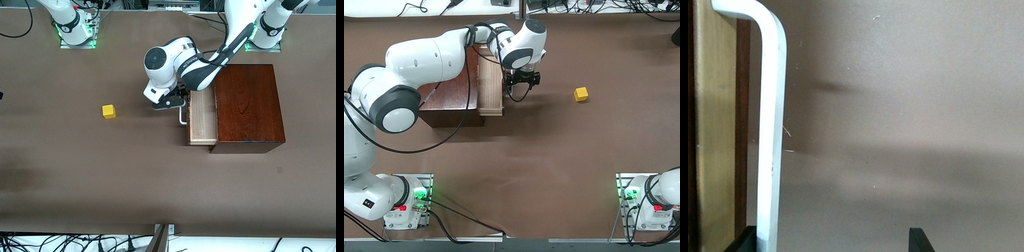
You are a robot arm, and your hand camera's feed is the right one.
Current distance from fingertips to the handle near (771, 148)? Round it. approx 8 centimetres
